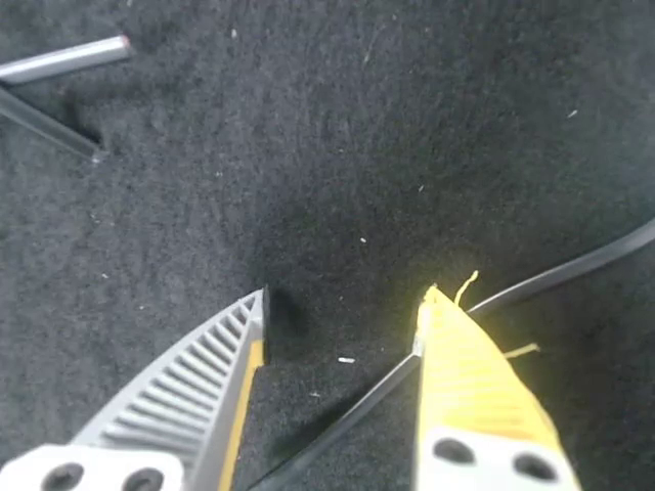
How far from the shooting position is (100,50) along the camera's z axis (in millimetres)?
99

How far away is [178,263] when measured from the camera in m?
0.121

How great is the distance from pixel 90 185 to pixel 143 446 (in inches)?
2.74

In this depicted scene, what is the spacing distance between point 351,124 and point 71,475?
9.2 cm

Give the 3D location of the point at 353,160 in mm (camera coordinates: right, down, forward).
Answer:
(10, -20, 118)

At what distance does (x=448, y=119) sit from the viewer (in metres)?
0.118

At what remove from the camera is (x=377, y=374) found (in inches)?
5.04

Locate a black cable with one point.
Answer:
(353, 414)

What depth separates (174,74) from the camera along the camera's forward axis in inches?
4.50

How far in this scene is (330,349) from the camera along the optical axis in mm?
126

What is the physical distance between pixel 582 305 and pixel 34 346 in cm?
14.8

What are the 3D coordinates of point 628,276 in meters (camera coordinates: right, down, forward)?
(0.085, 0.010, 0.126)

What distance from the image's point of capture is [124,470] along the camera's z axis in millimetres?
67

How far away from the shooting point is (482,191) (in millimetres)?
122

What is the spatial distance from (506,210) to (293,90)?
63mm
